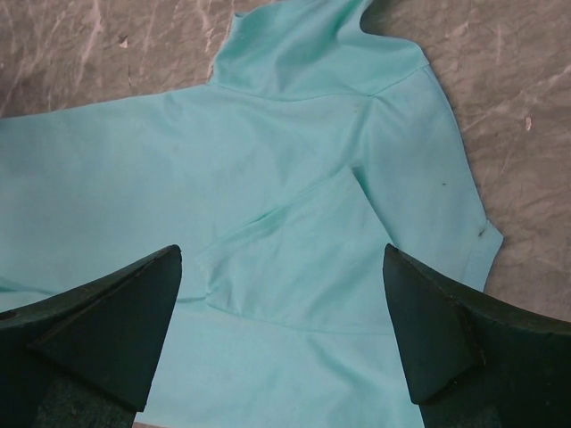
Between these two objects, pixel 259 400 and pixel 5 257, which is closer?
pixel 259 400

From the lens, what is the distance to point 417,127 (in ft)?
0.868

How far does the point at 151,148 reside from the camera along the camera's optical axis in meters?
0.339

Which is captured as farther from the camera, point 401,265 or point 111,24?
point 111,24

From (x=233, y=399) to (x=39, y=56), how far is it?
41.5 cm

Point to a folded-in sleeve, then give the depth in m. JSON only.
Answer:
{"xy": [294, 259], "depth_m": 0.296}

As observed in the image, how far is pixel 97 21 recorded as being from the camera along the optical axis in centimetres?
35.8

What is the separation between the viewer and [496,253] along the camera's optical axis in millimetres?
250

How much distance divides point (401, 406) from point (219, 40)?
0.345 m

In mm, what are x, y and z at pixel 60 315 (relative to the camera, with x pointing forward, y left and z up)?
(77, 51, -23)

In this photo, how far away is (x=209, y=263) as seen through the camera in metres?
0.320

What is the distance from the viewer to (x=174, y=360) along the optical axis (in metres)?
0.334

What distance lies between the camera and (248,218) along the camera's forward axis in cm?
30.8

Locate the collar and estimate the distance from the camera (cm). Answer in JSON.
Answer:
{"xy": [294, 45], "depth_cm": 29.3}

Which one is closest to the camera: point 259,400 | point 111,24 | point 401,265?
point 401,265

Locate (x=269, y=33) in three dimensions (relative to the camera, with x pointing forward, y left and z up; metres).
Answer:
(0.300, 0.020, 0.154)

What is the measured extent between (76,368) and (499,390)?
89mm

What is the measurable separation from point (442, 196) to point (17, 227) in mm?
449

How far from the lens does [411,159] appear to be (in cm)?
26.7
